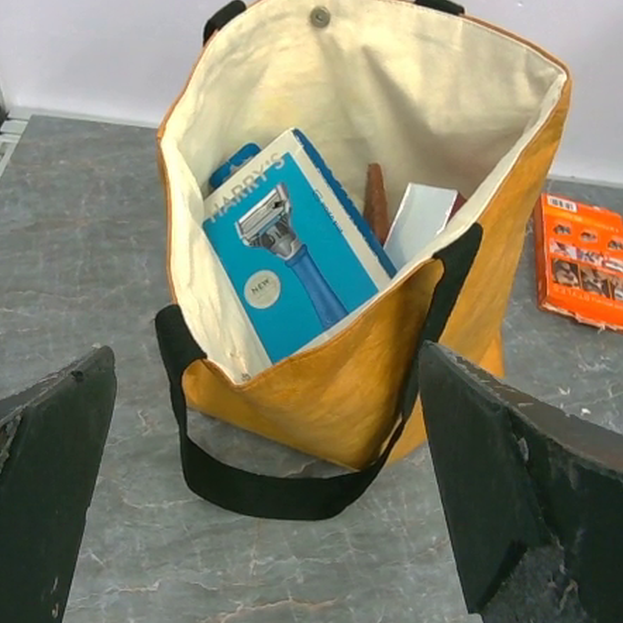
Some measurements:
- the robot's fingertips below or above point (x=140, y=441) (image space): above
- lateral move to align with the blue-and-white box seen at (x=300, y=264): 0.9 in to the right
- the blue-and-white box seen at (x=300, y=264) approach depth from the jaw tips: 7.3 in
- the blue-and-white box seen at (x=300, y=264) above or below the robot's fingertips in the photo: above
